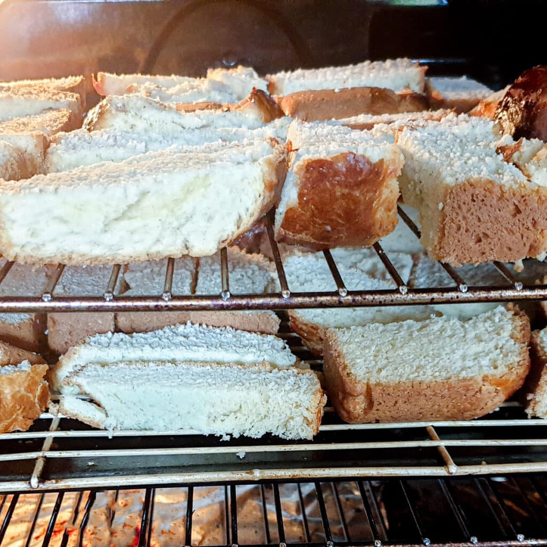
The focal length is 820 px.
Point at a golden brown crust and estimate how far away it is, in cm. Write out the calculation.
Location: (422, 392)
Edges: (329, 397), (523, 380)
Size in the image = √((523 − 329)² + (397 − 380)²) = 195 px
True size ≈ 9.1 cm
Distance = focal length × true size / size in the image = 820 × 9.1 / 195 = 38.3 cm
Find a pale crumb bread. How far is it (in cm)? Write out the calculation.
Location: (201, 398)
Edges: (61, 400), (323, 403)
Size in the image = √((323 − 61)² + (403 − 400)²) = 262 px
True size ≈ 11.9 cm
Distance = focal length × true size / size in the image = 820 × 11.9 / 262 = 37.2 cm
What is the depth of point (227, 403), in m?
0.37
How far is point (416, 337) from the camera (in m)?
0.40
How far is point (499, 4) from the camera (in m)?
0.46
